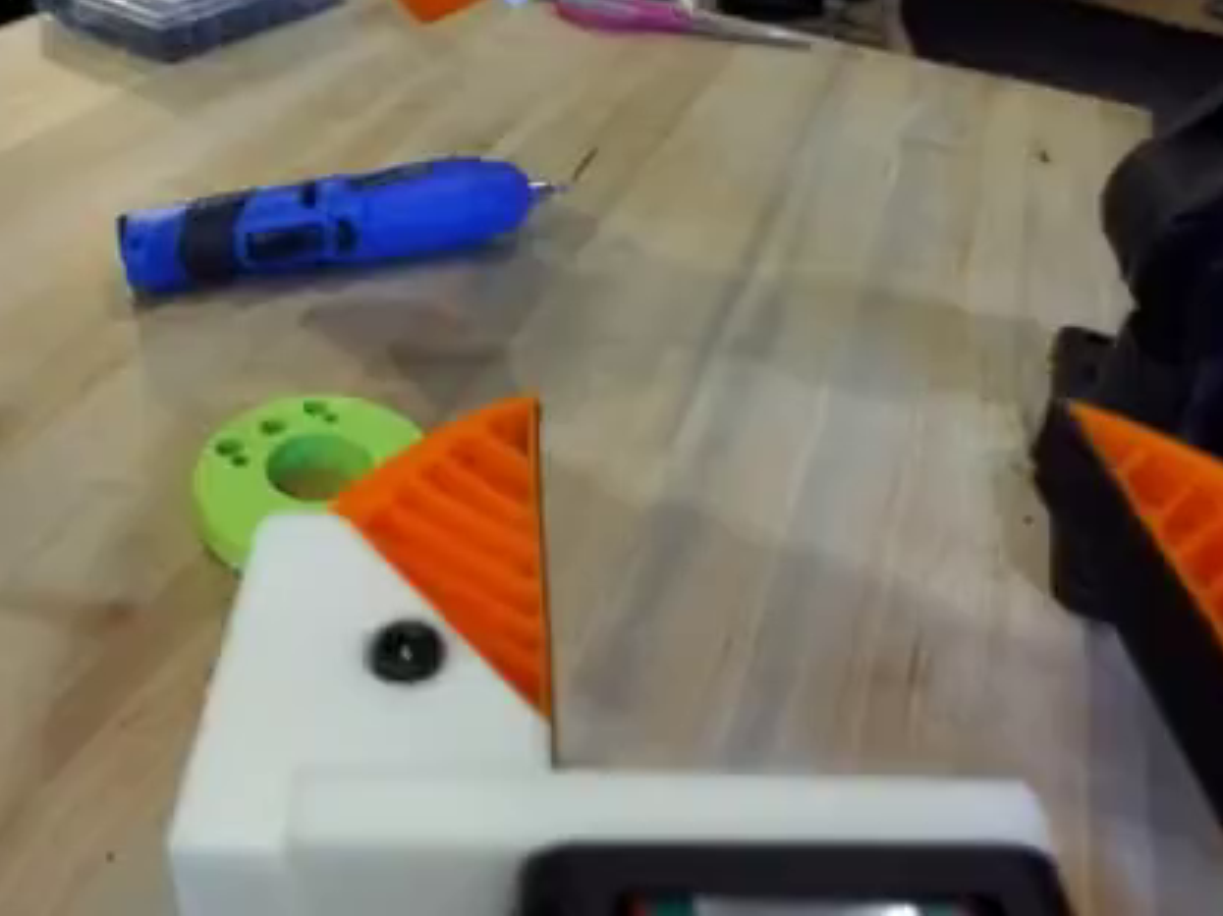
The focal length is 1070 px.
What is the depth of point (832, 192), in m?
0.663
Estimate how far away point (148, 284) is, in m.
0.487
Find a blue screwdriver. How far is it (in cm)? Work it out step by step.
Location: (428, 207)
Opposite edges: (330, 176), (344, 264)
Span in the image = sqrt((344 - 330)^2 + (264 - 176)^2) = 89 px
True span ≈ 4.3 cm
Depth = focal length * true span / span in the image = 1070 * 4.3 / 89 = 51.7 cm
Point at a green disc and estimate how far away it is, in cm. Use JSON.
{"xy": [305, 443], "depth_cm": 40.6}
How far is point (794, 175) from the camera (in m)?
0.677
